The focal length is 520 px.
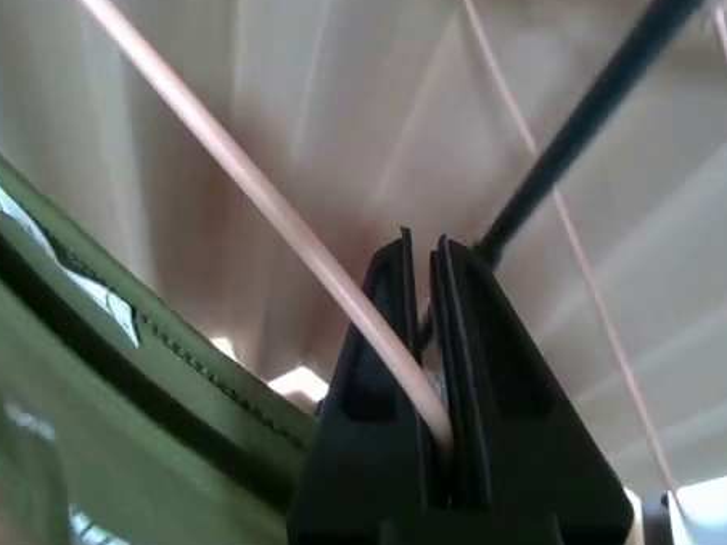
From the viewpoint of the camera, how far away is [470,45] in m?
0.475

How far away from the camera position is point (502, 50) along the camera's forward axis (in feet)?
1.548

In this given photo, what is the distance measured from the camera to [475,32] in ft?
1.512

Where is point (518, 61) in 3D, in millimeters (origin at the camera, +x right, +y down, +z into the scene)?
(144, -195, 477)

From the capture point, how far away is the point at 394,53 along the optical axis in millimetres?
497

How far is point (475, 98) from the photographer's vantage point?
0.515 meters

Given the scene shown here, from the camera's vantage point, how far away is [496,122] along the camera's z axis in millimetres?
530

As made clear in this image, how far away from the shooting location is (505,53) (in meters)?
0.474

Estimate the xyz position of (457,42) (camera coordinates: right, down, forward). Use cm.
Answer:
(8.7, -21.1, 47.4)

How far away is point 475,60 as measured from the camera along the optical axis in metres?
0.485

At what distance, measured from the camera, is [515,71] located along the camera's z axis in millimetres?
485
